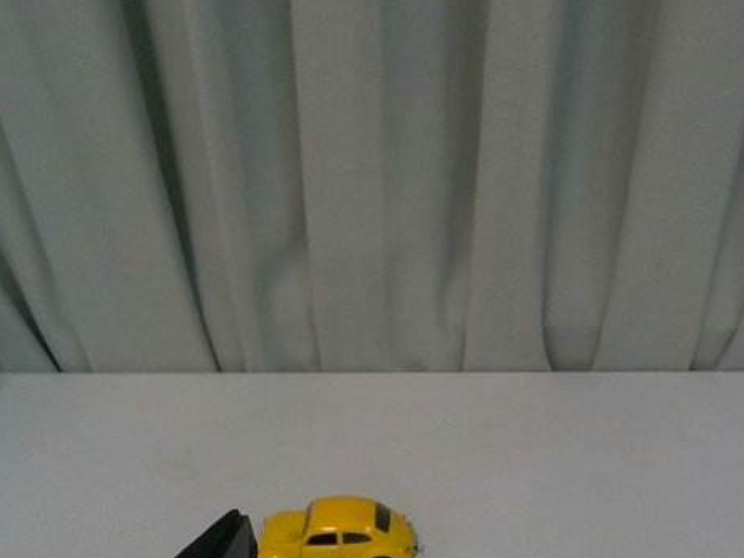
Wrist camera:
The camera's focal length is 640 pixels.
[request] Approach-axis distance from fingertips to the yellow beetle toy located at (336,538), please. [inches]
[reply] 8.3 inches
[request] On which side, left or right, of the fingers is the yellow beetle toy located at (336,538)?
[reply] Left
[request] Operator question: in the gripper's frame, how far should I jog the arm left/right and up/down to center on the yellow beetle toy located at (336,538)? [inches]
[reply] Left: 2.6 inches, down: 8.4 inches
